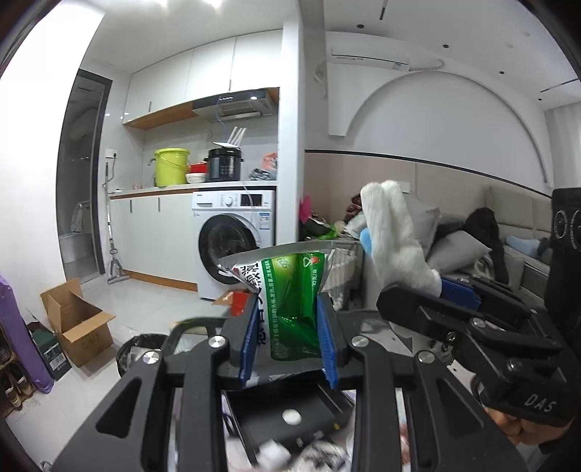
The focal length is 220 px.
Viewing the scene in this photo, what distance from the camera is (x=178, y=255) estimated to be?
1715mm

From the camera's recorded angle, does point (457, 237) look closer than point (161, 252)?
Yes

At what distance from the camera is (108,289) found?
5.102 feet

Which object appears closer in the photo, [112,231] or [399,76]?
[399,76]

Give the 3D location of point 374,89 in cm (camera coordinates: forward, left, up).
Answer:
(161.5, -79.9, 142.6)

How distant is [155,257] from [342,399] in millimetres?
1971

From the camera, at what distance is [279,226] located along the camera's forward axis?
1.484m

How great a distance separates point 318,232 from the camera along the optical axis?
1674 mm

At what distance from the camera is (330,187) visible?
74.89 inches

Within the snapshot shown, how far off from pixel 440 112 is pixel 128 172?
337.8 cm

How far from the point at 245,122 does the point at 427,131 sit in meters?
1.773

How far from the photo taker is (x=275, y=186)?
1471 mm

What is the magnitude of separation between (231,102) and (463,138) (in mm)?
2276

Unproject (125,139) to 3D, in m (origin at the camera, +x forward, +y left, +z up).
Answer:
(1.793, 1.826, 1.134)

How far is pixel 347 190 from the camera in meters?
1.883

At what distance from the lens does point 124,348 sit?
55.6 centimetres

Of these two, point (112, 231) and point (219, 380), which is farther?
point (112, 231)

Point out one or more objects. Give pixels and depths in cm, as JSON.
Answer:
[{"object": "green pouch", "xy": [292, 304], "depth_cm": 11.0}]
